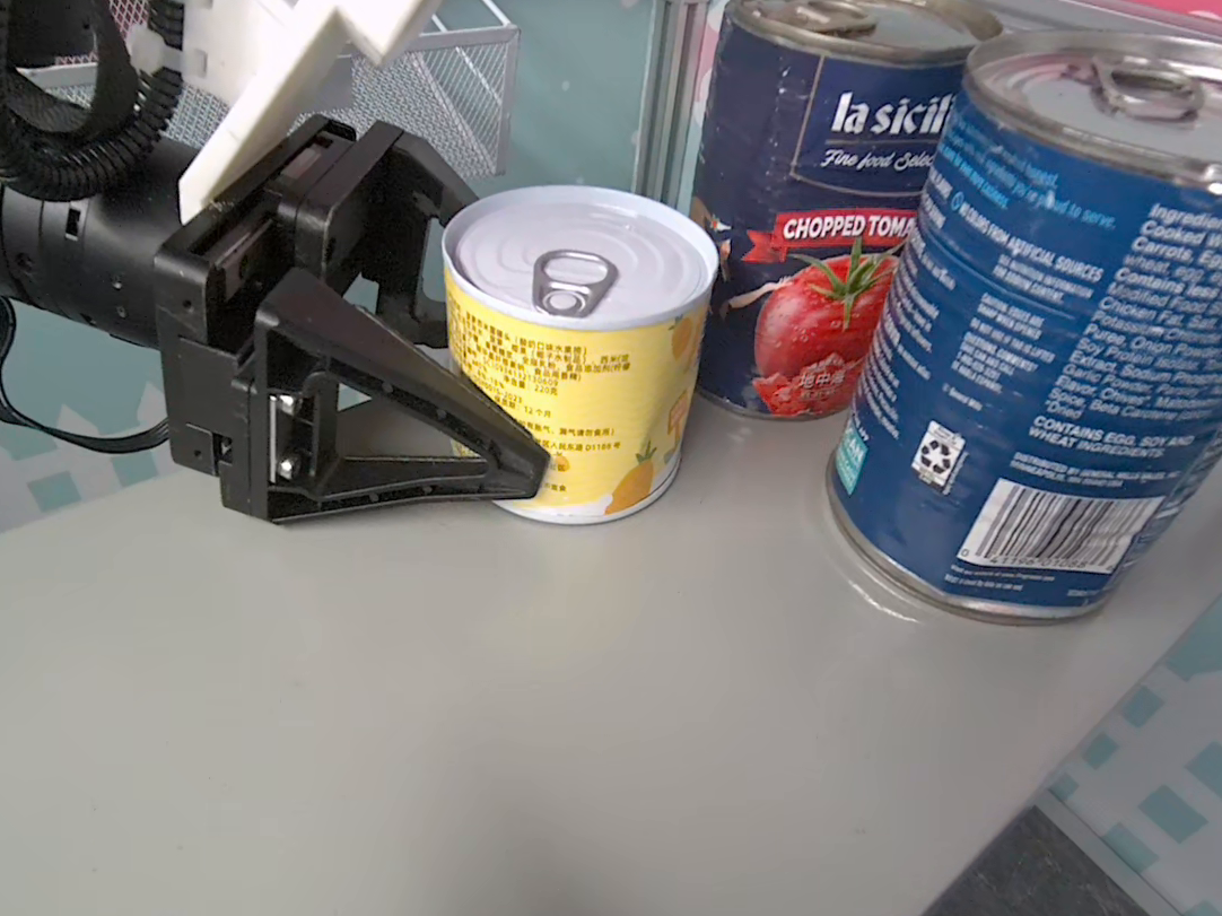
Query: What is the longest dimension of the short yellow can @ 578,270 (centimeters)?
Result: 9.6 cm
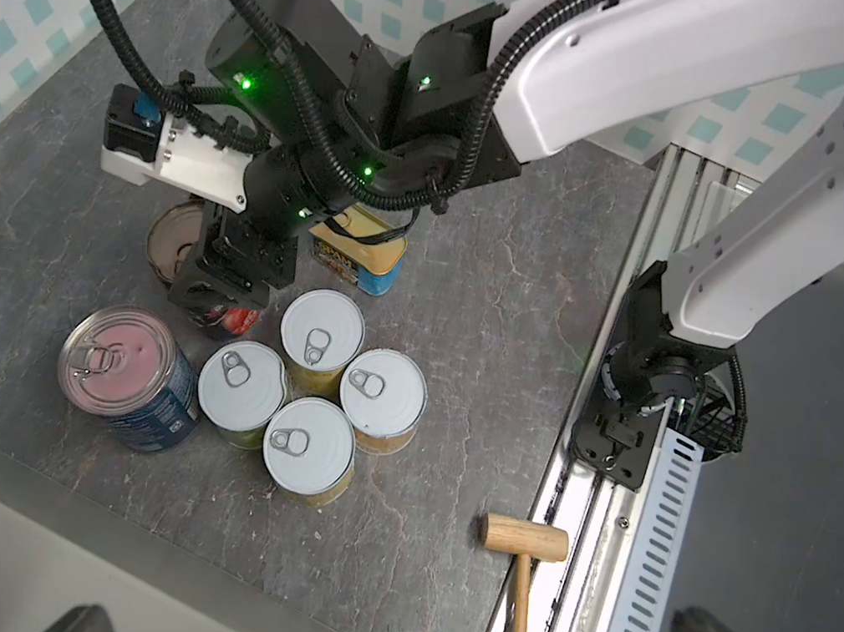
Query: What is the longest dimension of the tall dark-blue-label can @ 127,376 (centimeters)?
Result: 12.2 cm
